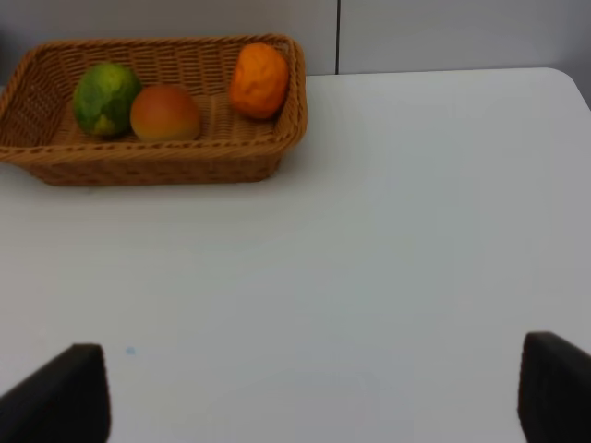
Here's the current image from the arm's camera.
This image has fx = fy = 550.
With respect to the gripper tips, the lateral displacement of the light orange-brown wicker basket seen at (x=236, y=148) is 5.3 cm left.
The gripper's remaining advance to be level with the light orange-brown wicker basket is 37.2 cm.
